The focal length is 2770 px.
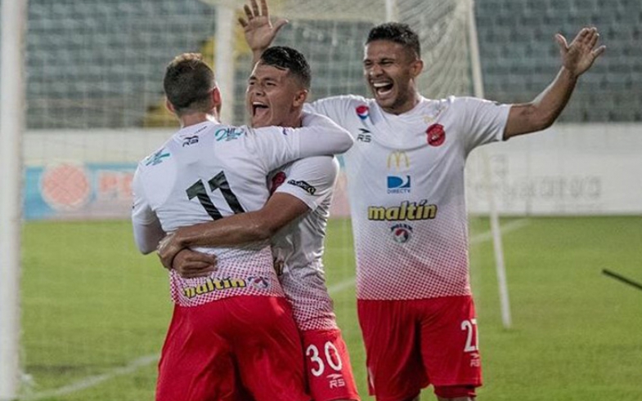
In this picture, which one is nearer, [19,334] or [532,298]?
[19,334]

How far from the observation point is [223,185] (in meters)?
9.09

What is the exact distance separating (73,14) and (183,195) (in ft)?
139

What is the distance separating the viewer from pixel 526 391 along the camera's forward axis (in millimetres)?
16890

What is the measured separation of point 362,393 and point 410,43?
5.63m

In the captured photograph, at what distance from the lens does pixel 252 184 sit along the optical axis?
9.15m

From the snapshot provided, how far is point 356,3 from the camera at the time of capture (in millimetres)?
22300

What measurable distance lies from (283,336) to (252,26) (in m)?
2.30

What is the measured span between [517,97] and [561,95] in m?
41.9

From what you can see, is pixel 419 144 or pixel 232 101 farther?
pixel 232 101

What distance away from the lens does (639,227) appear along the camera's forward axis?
149ft

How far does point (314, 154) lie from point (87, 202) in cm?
3786

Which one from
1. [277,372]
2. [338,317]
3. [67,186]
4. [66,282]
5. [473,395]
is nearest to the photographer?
[277,372]

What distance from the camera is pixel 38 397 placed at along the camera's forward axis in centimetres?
1580

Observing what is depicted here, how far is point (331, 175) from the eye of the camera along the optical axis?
372 inches

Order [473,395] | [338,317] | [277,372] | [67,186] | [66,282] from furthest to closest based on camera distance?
1. [67,186]
2. [66,282]
3. [338,317]
4. [473,395]
5. [277,372]

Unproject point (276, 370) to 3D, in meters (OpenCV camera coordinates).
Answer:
(-0.15, 0.56, 9.13)

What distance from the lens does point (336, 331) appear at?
977 centimetres

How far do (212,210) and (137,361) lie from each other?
10.6 m

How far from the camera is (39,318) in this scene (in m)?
25.2

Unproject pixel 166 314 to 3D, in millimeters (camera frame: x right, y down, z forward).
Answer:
(-1419, 1051, 25388)

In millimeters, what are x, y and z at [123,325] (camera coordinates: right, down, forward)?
(-1710, 1081, 23903)
